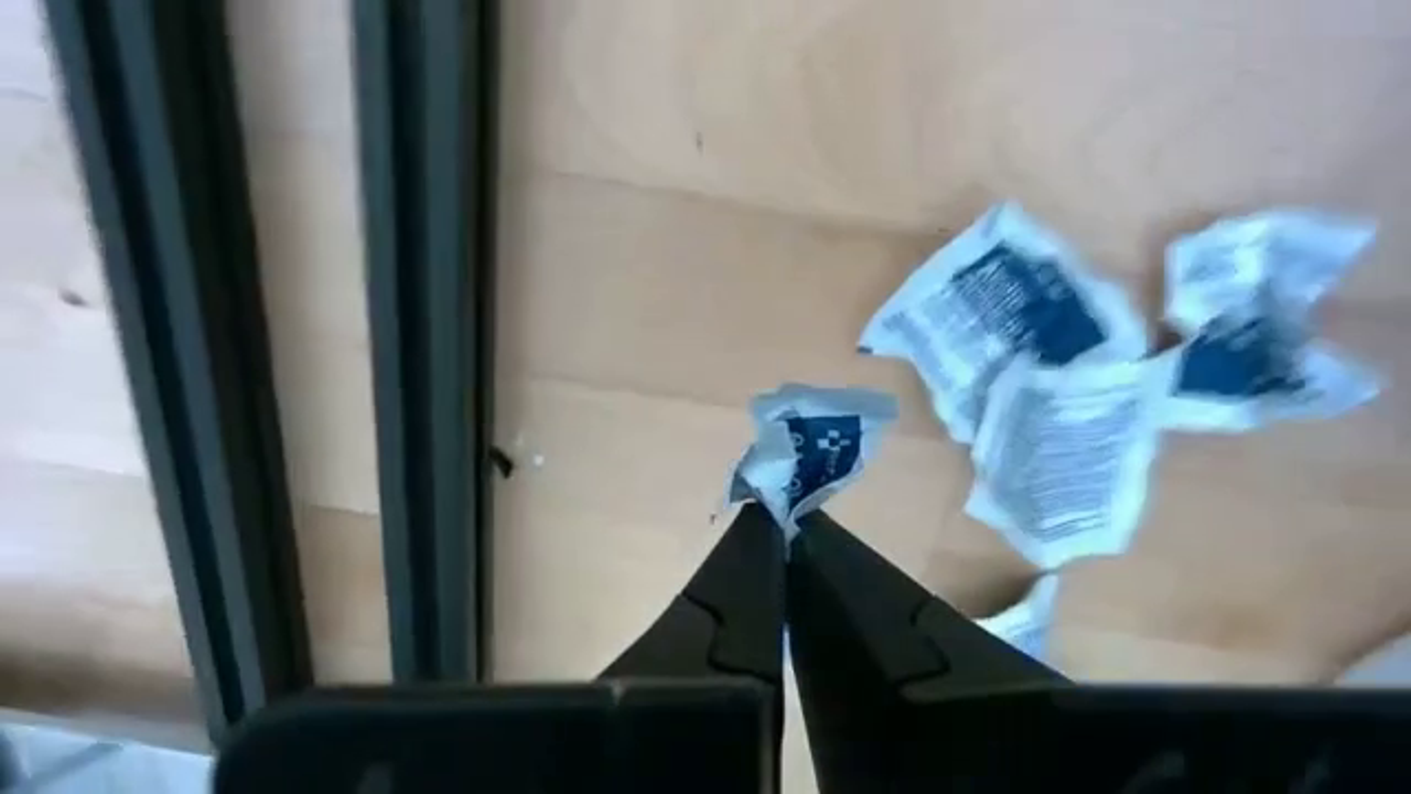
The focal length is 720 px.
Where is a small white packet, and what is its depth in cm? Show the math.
Position in the image: (1002, 296)
Opposite edges: (935, 411), (1080, 260)
Size in the image = sqrt((1080 - 935)^2 + (411 - 260)^2) = 209 px
True size ≈ 4.2 cm
Depth = focal length * true size / size in the image = 720 * 4.2 / 209 = 14.5 cm
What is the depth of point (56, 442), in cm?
18.4
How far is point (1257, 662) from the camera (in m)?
0.186
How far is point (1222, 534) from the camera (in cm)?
17.1
